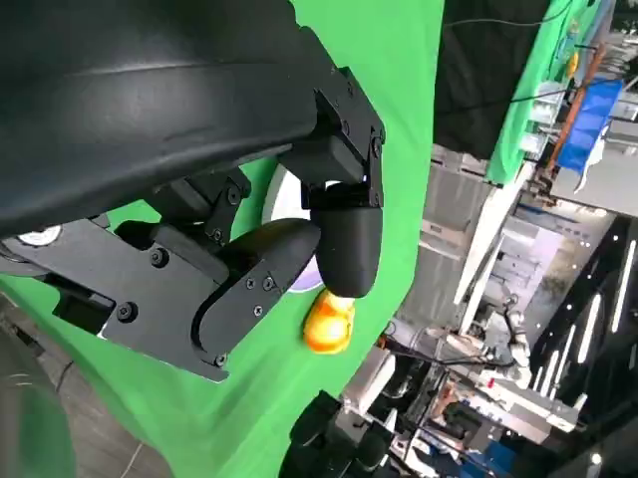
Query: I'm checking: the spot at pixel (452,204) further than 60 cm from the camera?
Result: Yes.
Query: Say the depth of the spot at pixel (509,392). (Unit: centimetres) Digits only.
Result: 252
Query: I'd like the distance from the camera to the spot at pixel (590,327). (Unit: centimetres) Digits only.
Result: 450
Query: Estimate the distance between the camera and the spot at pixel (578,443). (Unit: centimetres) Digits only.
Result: 412
